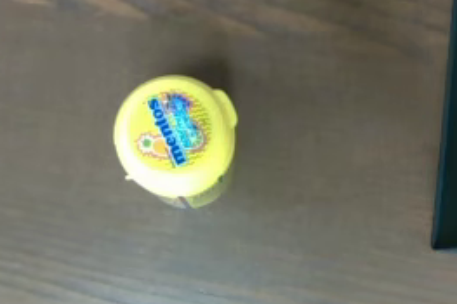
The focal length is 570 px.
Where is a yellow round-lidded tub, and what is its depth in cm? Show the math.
Location: (176, 118)
Opposite edges: (160, 197), (189, 77)
Size in pixels = sqrt((189 - 160)**2 + (197 - 77)**2) = 123 px
Actual size ~ 5.7 cm
Depth = focal length * actual size / size in pixels = 570 * 5.7 / 123 = 26.4 cm
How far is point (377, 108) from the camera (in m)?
0.357
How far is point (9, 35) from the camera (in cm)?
35.0
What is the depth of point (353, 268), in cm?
35.1
